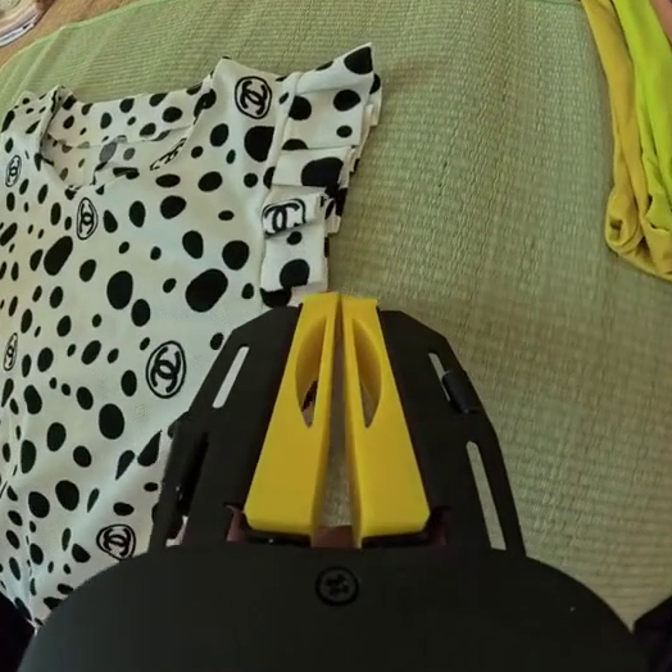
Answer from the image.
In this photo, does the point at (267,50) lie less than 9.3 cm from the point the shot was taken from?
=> no
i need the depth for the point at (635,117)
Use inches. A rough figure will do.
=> ~6 in
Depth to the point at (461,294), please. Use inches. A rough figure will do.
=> ~7 in
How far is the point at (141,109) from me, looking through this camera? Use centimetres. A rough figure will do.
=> ~24 cm
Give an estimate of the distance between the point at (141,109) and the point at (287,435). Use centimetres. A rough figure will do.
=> ~31 cm
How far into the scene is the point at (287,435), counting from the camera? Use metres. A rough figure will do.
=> ~0.07 m
